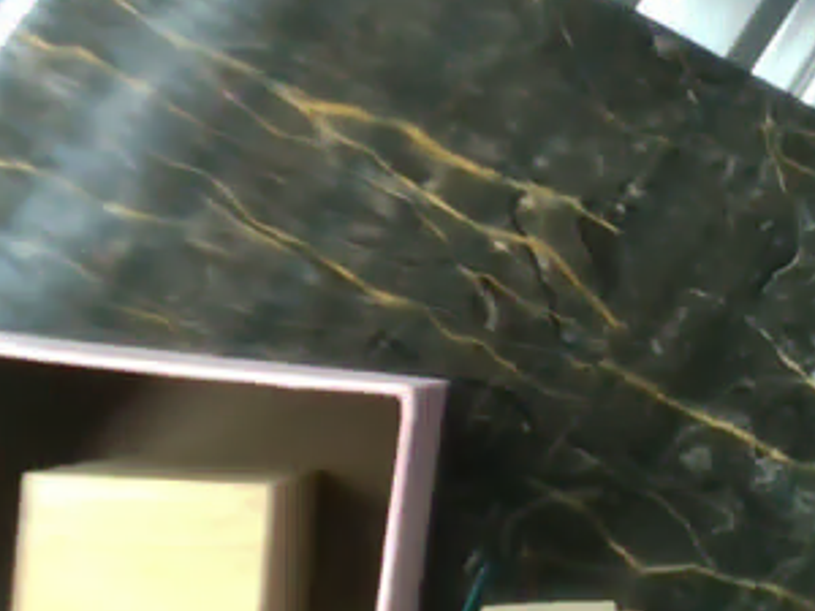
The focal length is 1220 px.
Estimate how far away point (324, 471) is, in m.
0.363
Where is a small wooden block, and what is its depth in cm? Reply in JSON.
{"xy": [158, 604], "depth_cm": 30.3}
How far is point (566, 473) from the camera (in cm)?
36.5
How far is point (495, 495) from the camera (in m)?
0.365
